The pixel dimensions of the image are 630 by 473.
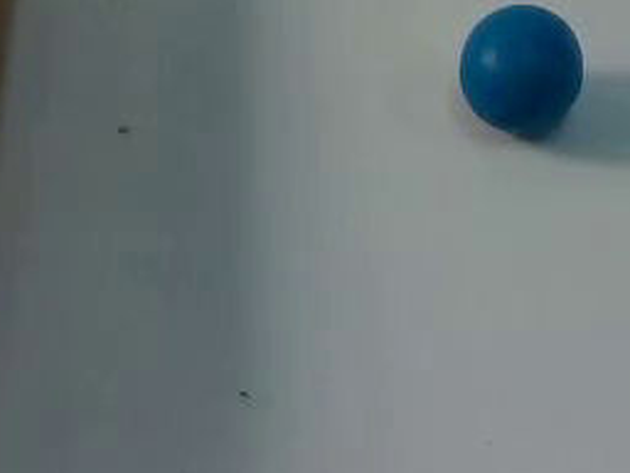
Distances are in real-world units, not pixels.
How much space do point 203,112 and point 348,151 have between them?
2.05 inches

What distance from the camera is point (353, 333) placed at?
45.0 cm

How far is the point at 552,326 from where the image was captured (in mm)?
448

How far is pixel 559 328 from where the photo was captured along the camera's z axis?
0.448 m

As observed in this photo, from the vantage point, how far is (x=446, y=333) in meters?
0.448

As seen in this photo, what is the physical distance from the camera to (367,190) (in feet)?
1.588

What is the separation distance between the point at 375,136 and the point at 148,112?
0.077 m

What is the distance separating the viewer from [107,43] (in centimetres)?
53.0

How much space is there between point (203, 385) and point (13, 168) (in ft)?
0.351

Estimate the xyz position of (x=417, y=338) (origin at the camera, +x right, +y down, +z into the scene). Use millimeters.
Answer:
(30, 31, 447)

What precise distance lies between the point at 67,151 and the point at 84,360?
84 mm

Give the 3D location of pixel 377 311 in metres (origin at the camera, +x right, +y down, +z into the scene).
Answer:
(0.019, 0.023, 0.454)

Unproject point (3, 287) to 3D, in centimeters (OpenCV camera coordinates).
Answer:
(-9.4, 1.5, 46.6)

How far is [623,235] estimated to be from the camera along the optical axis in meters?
0.469

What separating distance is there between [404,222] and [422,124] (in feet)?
0.141

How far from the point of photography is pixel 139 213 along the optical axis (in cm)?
48.2

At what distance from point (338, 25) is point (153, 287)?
127 mm

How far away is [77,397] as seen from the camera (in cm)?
44.0
